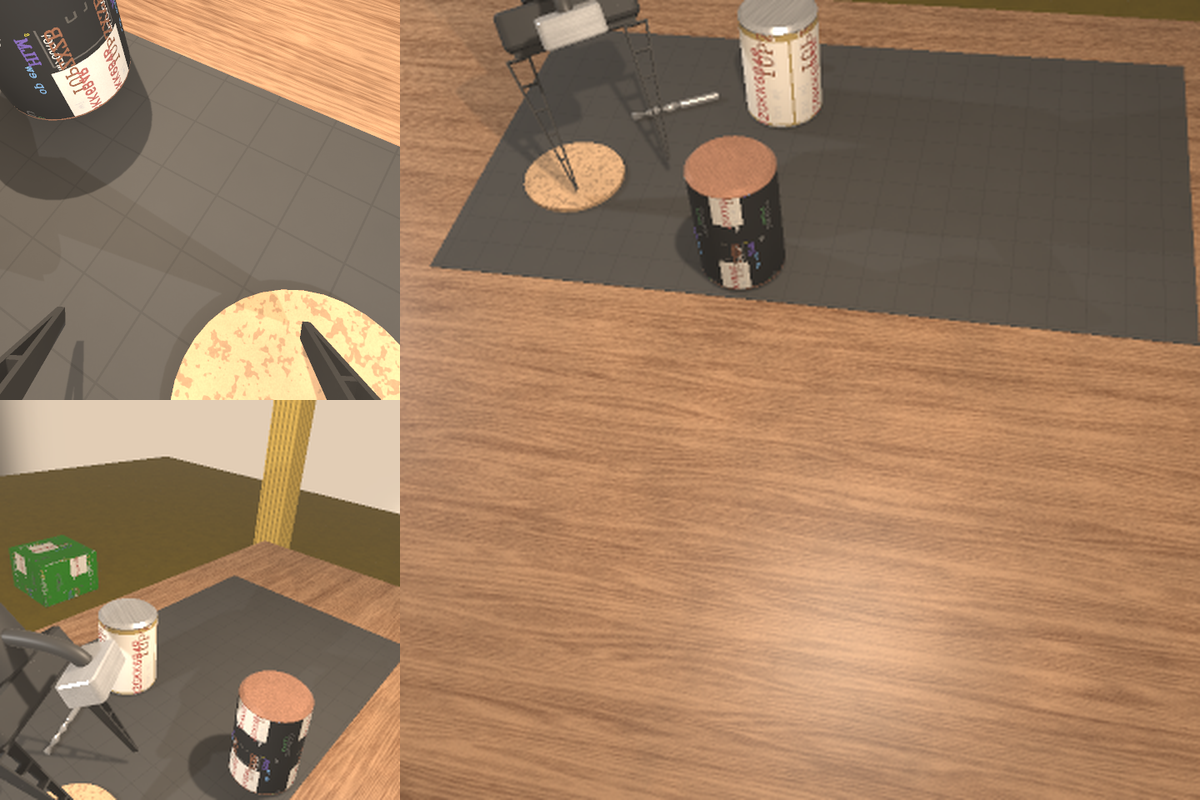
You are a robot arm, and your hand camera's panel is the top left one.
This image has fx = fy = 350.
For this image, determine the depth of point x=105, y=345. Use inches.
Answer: 5.5 inches
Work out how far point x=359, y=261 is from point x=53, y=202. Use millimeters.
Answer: 142 millimeters
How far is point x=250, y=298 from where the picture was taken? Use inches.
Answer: 5.6 inches
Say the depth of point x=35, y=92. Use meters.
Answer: 0.162 meters
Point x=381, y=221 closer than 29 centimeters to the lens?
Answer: Yes
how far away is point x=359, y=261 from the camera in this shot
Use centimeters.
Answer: 15.2 centimeters
